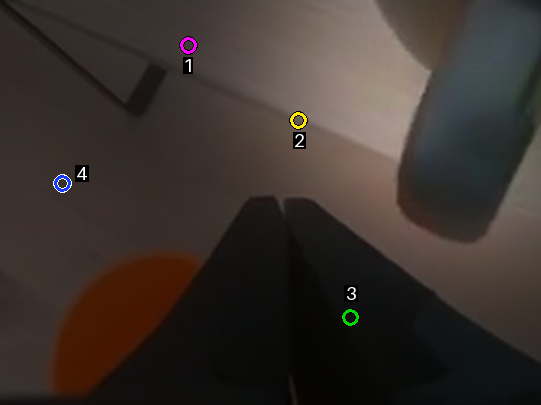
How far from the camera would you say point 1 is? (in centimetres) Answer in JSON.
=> {"estimate_cm": 25.4}
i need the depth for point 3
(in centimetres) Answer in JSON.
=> {"estimate_cm": 7.5}
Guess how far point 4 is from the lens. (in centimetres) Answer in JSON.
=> {"estimate_cm": 42.0}
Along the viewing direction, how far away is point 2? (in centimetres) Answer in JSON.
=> {"estimate_cm": 24.2}
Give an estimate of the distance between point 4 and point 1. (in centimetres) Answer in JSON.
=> {"estimate_cm": 19.3}
